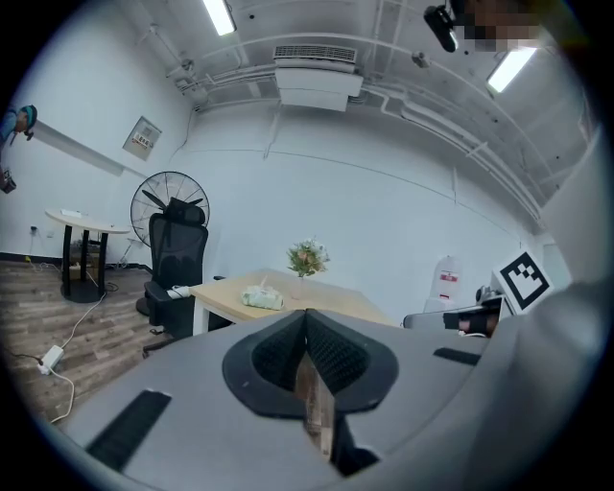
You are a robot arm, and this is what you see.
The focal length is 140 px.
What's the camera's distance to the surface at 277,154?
about 1.62m
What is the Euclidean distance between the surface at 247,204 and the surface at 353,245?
about 1.26m
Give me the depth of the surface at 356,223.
about 1.47m
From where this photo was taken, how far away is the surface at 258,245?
about 1.53m
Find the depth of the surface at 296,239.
about 1.50m
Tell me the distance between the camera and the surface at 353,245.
about 1.45m
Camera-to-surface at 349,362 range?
about 0.06m
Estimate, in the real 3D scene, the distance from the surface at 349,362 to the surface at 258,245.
about 1.56m
